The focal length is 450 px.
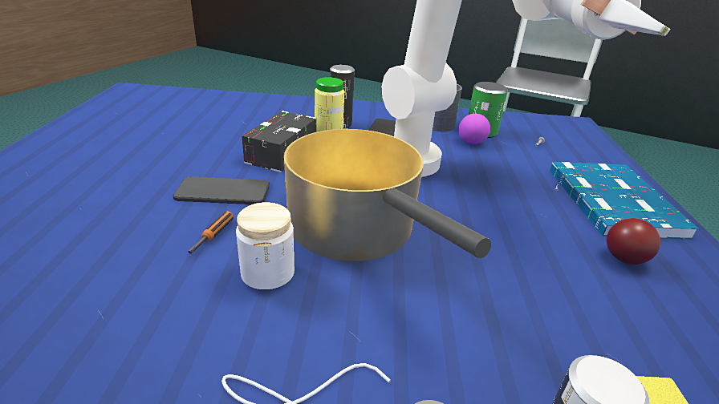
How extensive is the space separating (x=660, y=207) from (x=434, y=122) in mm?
475

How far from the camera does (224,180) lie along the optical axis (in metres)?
0.774

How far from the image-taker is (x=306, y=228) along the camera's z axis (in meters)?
0.617

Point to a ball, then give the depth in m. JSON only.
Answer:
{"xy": [474, 129], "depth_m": 0.941}

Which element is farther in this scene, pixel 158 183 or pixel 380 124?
pixel 380 124

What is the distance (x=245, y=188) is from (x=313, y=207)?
0.701 feet

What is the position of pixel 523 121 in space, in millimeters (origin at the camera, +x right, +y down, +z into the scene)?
(414, -203, 1124)

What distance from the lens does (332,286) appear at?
1.893ft

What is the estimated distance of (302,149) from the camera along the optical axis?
69.7 cm

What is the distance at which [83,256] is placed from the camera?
600 millimetres

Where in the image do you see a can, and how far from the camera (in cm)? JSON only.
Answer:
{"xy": [489, 103], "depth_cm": 97.3}

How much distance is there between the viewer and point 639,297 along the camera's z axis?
1.942ft

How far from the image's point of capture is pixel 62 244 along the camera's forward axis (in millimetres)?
617

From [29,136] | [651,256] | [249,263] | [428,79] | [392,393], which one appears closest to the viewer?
[392,393]

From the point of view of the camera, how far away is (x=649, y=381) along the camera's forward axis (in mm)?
438

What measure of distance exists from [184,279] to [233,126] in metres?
0.505

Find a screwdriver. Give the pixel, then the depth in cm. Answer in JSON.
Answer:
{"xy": [213, 229], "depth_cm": 64.1}

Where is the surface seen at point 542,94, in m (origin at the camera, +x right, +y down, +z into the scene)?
(0.880, -0.518, 2.141)

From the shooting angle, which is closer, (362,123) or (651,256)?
(651,256)

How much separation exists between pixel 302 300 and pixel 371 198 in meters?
0.154
